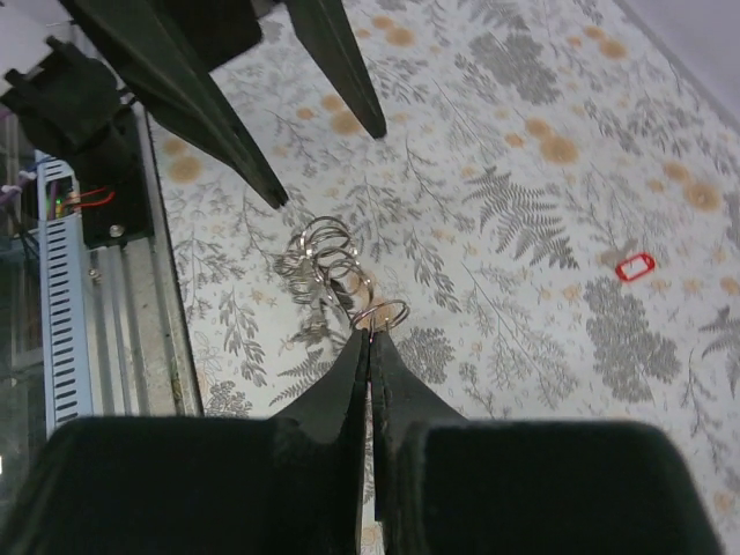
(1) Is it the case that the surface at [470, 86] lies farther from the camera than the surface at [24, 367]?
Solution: yes
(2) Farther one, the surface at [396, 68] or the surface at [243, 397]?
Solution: the surface at [396, 68]
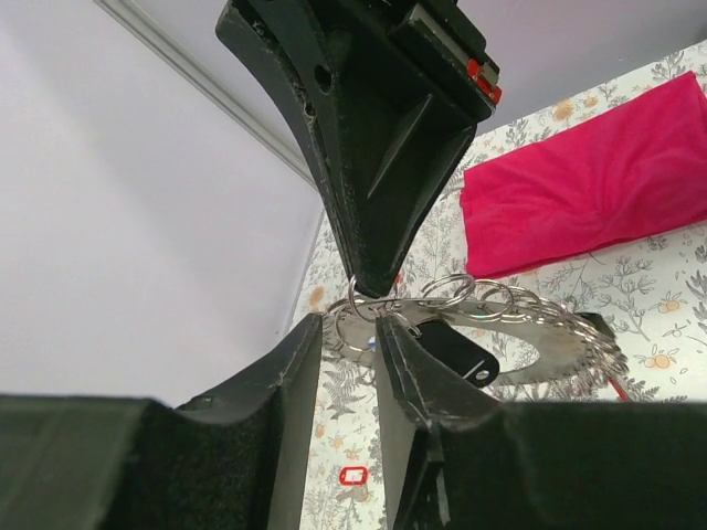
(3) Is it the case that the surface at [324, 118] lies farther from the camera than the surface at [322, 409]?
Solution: no
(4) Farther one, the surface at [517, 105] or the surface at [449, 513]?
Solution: the surface at [517, 105]
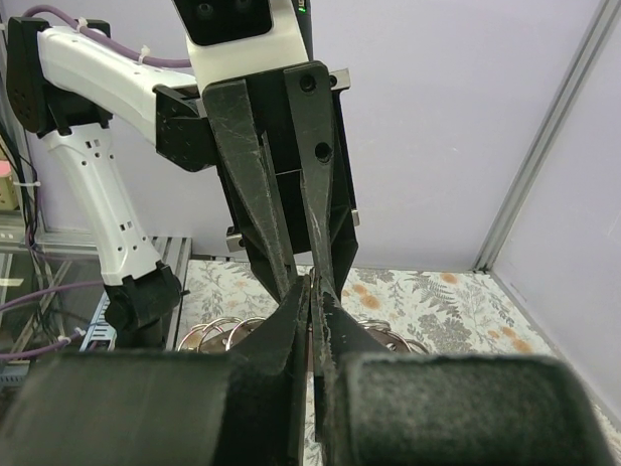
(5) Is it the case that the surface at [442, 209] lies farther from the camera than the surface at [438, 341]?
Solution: yes
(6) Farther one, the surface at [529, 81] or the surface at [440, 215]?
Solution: the surface at [440, 215]
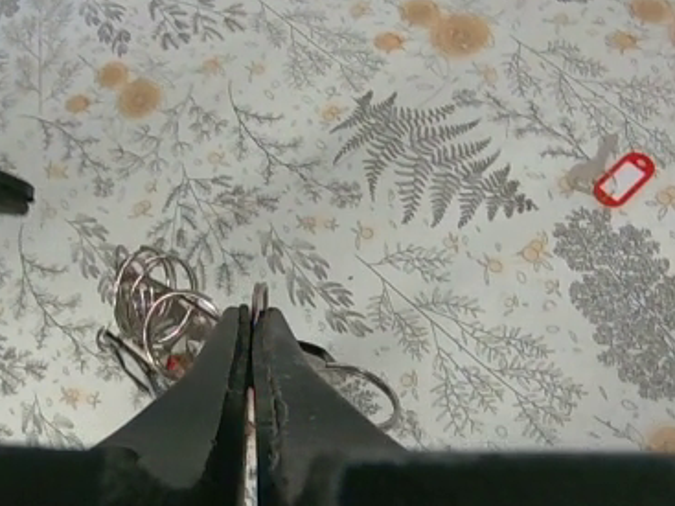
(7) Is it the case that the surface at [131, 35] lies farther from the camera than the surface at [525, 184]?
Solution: yes
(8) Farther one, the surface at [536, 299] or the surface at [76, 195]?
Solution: the surface at [76, 195]
